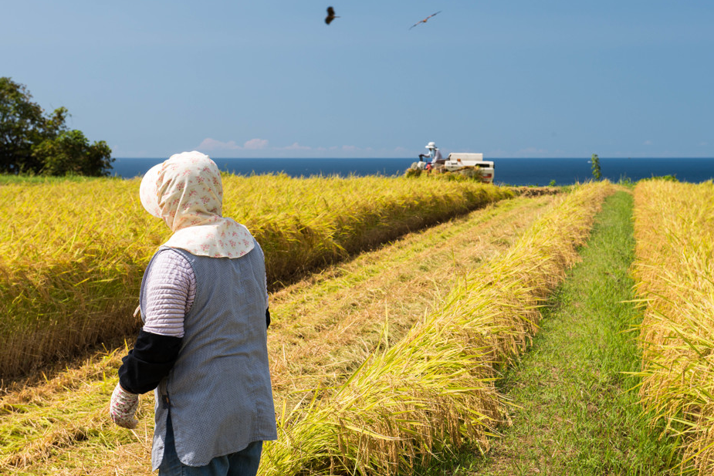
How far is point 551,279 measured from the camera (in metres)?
5.33

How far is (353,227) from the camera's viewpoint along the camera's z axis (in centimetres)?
813

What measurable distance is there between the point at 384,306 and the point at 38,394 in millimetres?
2920

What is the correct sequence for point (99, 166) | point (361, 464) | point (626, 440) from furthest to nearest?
1. point (99, 166)
2. point (626, 440)
3. point (361, 464)

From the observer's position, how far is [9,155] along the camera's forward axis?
29505 millimetres

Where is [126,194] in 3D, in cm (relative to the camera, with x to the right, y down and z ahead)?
(-375, -71, 797)

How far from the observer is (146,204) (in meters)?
1.49

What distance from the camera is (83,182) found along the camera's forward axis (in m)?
11.1

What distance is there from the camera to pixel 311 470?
2.17m

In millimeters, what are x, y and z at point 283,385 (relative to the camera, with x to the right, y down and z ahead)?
(-488, 984, 3202)

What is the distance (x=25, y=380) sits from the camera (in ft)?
11.8

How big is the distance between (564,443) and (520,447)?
0.79 ft

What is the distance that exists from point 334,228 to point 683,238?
15.0 ft

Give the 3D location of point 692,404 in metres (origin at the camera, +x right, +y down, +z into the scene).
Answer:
(1.93, 0.96, 2.71)

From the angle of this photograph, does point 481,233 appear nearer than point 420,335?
No

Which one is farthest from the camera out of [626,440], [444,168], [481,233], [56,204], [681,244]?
[444,168]

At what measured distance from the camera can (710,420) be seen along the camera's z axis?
2326mm

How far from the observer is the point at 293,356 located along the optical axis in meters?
3.67

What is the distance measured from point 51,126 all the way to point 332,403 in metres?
35.1

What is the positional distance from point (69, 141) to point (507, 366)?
27592mm

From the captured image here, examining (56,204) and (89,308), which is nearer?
(89,308)

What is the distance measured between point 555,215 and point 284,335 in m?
6.72
